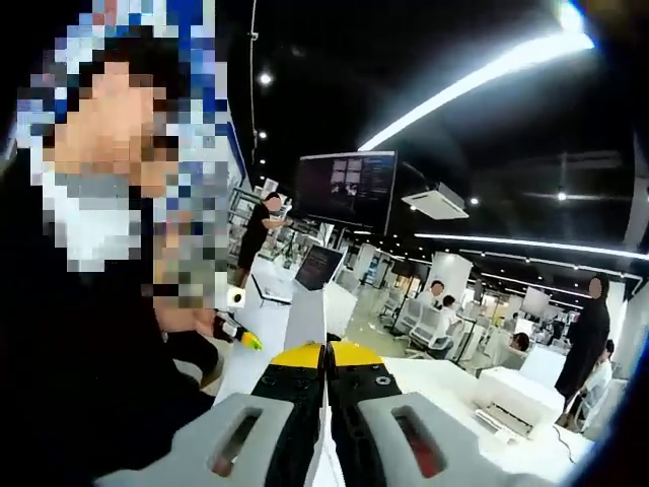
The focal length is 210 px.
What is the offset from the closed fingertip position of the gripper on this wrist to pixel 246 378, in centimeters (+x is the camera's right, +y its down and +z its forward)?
(-18.6, 23.8, 25.6)

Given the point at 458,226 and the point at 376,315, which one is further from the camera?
the point at 376,315

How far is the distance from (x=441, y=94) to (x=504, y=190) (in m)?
2.106

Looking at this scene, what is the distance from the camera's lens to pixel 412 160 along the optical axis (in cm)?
284.6

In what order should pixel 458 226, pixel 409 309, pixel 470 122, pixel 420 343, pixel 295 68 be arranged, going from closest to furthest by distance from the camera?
pixel 470 122 < pixel 295 68 < pixel 420 343 < pixel 409 309 < pixel 458 226

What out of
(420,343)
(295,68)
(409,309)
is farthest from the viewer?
(409,309)

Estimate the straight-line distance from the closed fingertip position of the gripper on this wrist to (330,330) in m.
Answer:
2.287

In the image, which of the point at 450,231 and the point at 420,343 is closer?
the point at 420,343

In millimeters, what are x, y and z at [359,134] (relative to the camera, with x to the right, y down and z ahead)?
(502, -1664, 2835)

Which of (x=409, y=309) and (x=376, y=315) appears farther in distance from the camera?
(x=376, y=315)

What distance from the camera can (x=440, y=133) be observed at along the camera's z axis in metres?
2.047

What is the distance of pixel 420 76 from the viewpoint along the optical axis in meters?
1.433

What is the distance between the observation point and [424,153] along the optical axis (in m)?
2.566

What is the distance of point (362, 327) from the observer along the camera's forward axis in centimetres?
395.1

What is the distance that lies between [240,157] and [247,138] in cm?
57.4

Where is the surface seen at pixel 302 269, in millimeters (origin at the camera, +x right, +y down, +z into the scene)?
(-122, 121, 1124)

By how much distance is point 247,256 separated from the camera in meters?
2.734

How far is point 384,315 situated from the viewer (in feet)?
16.163

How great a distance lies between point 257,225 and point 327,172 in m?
1.950

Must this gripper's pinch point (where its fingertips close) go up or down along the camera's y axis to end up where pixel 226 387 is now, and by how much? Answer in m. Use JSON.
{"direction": "down", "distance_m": 0.249}

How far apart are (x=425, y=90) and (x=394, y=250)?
14.351ft

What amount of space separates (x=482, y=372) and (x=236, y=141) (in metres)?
4.387

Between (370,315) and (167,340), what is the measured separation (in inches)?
205.29

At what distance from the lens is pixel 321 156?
1.046 m

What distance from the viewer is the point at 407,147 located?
8.592ft

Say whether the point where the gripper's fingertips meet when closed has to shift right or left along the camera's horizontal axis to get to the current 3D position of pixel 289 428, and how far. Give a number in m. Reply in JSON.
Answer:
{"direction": "left", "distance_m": 0.021}

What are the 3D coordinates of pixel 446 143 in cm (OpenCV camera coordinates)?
(153.3, -130.4, 216.0)
